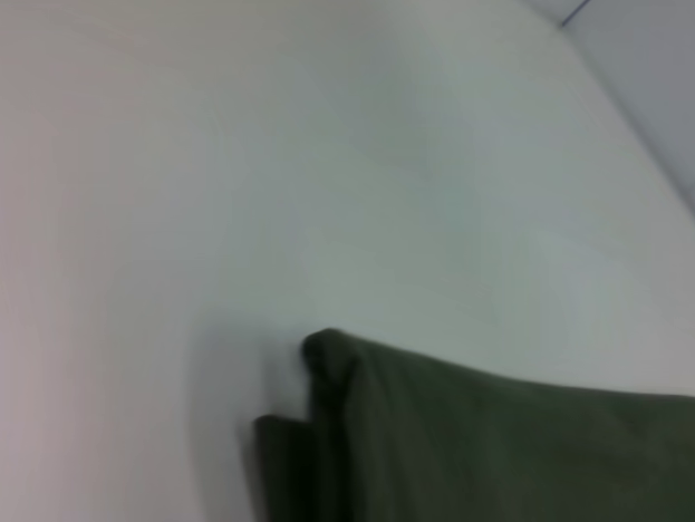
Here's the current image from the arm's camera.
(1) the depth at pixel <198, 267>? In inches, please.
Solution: Pixel <198, 267> sits about 11.7 inches away.
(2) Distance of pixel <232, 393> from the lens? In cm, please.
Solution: Around 26.7 centimetres.
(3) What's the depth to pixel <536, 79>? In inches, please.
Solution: 36.7 inches or so.
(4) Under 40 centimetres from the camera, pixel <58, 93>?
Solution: yes
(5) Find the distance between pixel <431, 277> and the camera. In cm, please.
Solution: It's roughly 42.1 centimetres from the lens.
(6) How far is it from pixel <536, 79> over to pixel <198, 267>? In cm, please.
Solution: Approximately 75.2 centimetres.
